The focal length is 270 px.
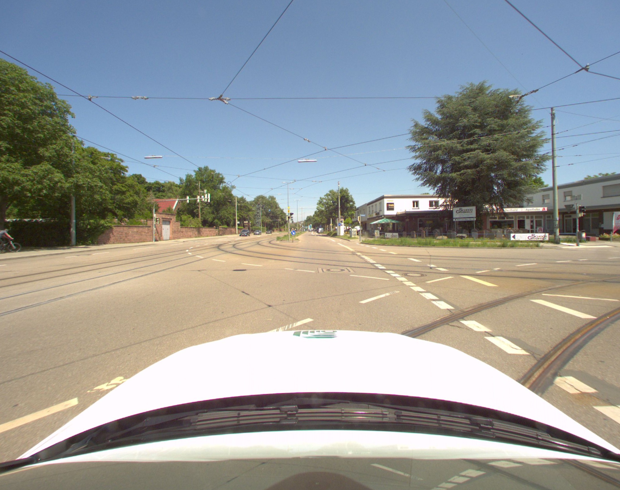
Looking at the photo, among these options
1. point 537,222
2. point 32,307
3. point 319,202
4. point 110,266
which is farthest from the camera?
point 319,202

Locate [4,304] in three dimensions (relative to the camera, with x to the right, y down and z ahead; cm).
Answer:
(-613, 117, 553)

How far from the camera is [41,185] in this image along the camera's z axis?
18844 mm

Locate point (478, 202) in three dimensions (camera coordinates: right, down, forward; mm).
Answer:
(19335, -4809, 30650)

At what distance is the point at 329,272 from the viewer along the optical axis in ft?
29.4

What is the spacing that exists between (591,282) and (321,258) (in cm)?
952

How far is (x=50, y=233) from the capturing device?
24.8 m

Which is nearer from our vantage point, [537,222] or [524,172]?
[524,172]

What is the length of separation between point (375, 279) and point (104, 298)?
6.58m

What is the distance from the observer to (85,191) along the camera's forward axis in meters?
23.5

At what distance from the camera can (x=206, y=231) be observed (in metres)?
53.8

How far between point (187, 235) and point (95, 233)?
19570 millimetres

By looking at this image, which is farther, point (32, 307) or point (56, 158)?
point (56, 158)

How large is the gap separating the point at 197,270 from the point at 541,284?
411 inches

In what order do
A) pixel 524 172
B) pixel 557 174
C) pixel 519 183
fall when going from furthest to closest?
pixel 519 183 > pixel 524 172 > pixel 557 174

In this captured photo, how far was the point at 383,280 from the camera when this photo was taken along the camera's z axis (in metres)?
7.70

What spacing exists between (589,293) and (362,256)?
9116mm

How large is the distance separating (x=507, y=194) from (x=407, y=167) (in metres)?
11.4

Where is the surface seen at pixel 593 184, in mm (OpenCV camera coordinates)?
(33995, -7190, 31685)

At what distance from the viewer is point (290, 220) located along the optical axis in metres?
34.6

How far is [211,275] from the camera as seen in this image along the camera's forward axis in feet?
28.2

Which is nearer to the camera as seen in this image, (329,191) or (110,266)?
(110,266)

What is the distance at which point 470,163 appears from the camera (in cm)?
2832
